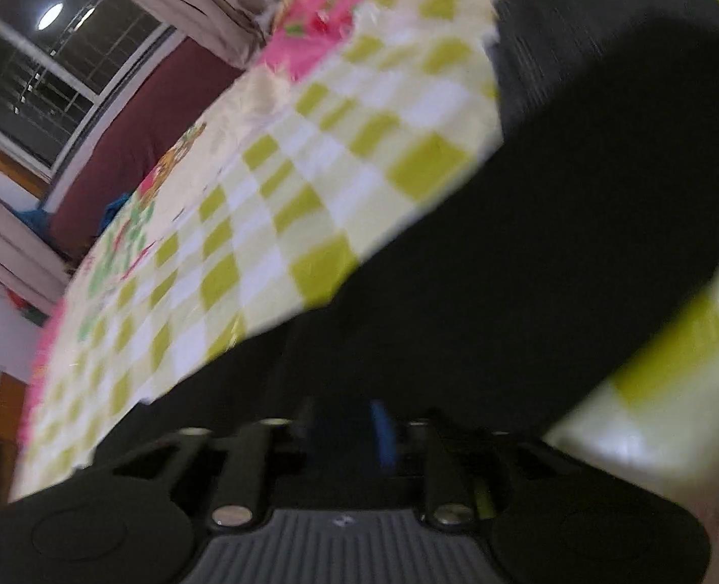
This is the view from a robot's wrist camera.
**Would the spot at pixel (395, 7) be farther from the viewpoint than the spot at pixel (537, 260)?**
Yes

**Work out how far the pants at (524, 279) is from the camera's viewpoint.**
It's roughly 15.6 cm from the lens.

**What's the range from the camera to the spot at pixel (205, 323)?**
About 34.3 cm.

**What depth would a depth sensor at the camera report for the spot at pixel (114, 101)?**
Its depth is about 164.9 cm.

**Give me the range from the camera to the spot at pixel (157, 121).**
Depth: 171.9 cm.

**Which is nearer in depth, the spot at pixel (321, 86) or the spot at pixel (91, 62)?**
Looks like the spot at pixel (321, 86).

